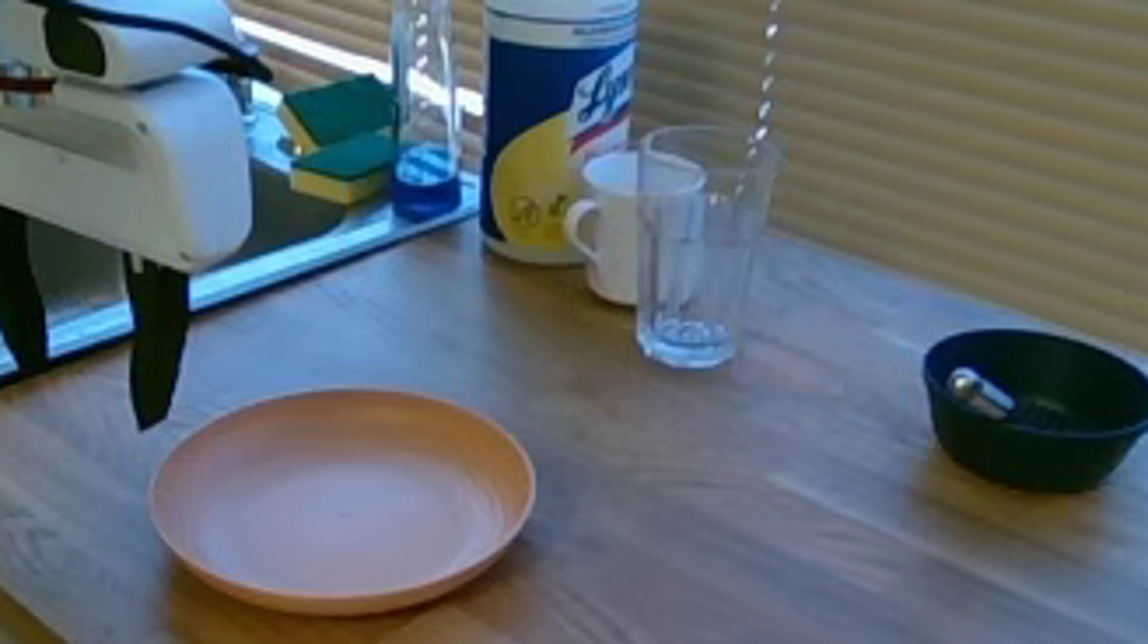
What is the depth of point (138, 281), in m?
0.606
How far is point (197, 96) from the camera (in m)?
0.549
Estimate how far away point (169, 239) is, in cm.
57.0
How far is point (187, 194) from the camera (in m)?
0.550
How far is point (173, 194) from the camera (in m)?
0.552
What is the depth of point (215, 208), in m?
0.563
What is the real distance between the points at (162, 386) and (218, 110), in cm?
14.6
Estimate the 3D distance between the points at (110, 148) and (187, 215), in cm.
5.0
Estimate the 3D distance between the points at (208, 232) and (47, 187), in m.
0.091
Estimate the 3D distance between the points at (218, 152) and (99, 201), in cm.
6.4
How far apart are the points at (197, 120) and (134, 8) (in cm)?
4.8
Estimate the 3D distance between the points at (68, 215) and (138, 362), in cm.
7.2
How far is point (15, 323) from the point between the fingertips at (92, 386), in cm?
4.9
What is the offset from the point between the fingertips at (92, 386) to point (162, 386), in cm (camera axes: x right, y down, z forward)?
4.1, 0.2, -3.3
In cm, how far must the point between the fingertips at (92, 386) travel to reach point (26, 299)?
5.4
